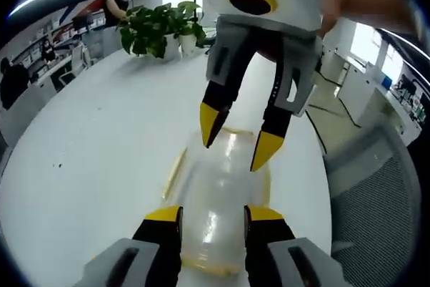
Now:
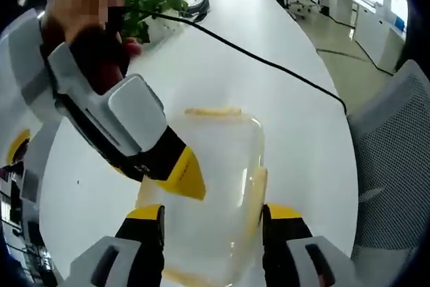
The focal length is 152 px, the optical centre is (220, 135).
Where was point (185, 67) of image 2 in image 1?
[196, 92]
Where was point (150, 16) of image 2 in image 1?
[172, 34]
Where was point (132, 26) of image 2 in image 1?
[156, 36]
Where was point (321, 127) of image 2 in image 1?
[303, 161]
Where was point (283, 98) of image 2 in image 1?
hidden
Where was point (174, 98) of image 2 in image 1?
[185, 115]
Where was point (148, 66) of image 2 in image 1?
[159, 80]
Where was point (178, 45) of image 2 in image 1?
[190, 70]
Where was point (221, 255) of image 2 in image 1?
[219, 255]
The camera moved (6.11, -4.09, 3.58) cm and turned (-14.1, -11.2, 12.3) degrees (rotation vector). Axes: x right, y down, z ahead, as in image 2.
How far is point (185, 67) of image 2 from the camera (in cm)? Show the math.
In image 1: (196, 92)
Lens distortion: too large to triangulate
Depth by eye ≈ 34.0 cm
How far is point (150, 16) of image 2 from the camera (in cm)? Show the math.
In image 1: (172, 34)
Lens distortion: too large to triangulate
Depth by eye ≈ 39.0 cm
